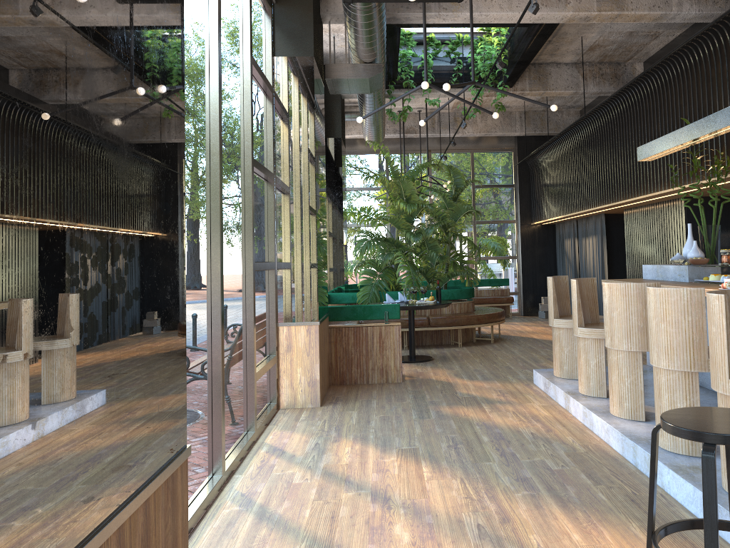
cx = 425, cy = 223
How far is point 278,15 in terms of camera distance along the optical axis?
6.00 meters

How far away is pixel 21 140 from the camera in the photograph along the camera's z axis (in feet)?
3.55

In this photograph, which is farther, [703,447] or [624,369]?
[624,369]

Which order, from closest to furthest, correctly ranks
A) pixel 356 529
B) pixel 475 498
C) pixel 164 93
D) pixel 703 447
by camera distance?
pixel 164 93 < pixel 703 447 < pixel 356 529 < pixel 475 498

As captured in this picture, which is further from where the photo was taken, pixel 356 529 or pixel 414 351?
pixel 414 351

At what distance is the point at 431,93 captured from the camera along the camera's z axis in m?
10.2

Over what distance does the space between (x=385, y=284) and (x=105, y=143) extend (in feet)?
28.0

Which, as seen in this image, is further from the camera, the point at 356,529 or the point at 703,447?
the point at 356,529

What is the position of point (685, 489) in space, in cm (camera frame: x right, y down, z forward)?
(135, 138, 328)

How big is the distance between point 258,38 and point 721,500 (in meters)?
4.85

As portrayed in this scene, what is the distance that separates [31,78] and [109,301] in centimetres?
52

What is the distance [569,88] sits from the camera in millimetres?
10276

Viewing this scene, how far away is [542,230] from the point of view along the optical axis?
46.5 feet

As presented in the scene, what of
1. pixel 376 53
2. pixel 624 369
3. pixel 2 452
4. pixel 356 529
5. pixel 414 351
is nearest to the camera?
pixel 2 452

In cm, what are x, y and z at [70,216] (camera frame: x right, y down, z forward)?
(-70, -1, 125)

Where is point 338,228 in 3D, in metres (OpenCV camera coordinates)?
(-1.36, 0.08, 9.89)

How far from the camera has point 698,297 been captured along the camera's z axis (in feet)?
11.9

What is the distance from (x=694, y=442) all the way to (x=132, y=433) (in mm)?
3184

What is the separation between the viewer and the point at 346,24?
6.15 metres

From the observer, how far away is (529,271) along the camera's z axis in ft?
46.3

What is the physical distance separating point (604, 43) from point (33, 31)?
30.2 ft

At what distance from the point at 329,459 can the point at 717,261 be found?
3988 millimetres

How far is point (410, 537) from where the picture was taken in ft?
9.93
